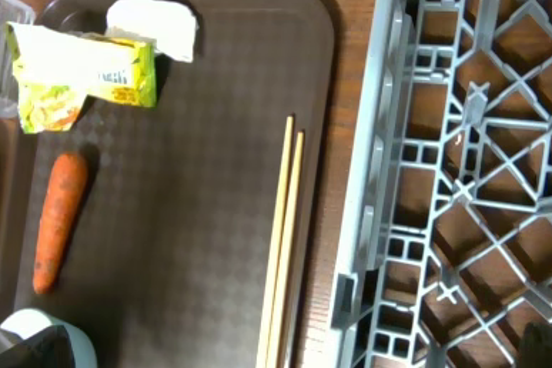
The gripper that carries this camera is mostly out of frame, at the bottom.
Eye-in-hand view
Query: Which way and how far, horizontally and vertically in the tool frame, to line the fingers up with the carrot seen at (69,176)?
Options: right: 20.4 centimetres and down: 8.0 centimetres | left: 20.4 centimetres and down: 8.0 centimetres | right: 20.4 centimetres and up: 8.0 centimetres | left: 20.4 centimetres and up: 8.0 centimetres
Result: left: 20.4 centimetres and down: 8.0 centimetres
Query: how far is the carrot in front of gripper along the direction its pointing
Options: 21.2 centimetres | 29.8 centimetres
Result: 29.8 centimetres
